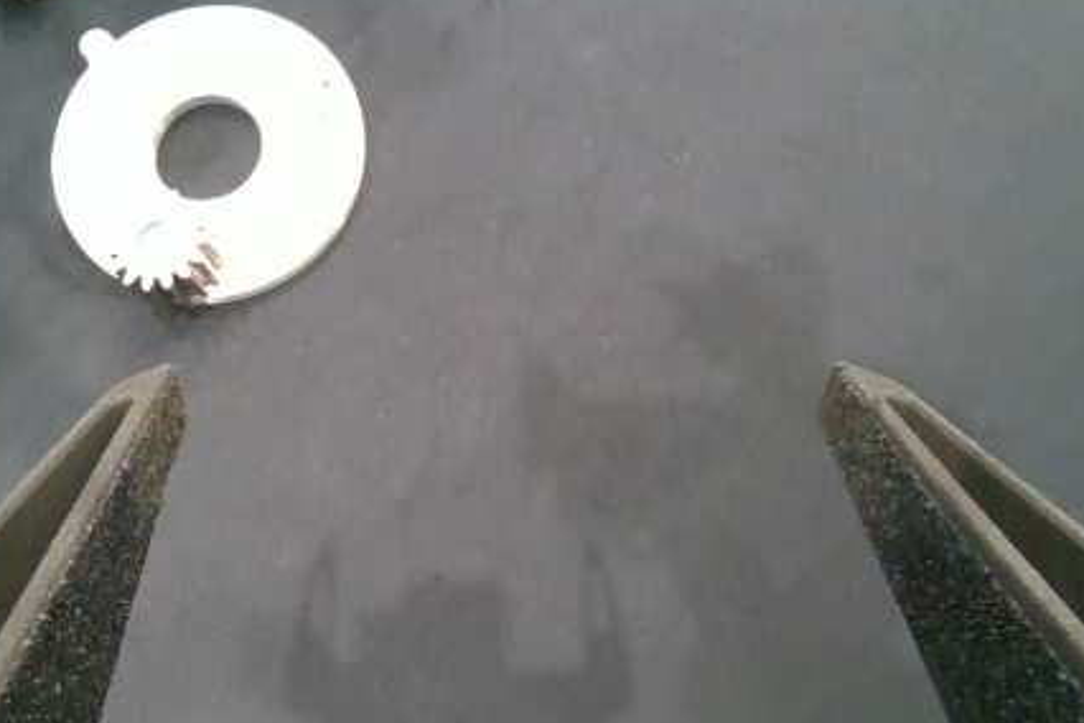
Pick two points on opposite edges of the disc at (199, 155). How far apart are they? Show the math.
True span: about 13.8 cm
Edge pixels: (52, 155), (365, 155)
Span in the image = 365 - 52 = 313 px
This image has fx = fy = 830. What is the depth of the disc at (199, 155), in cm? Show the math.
Distance = focal length * true span / span in the image = 830 * 13.8 / 313 = 36.6 cm
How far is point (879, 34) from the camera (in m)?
0.359
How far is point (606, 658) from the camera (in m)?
0.323
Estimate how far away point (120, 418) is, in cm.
11.0
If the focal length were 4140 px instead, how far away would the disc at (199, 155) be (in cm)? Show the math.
Distance = focal length * true span / span in the image = 4140 * 13.8 / 313 = 182.5 cm
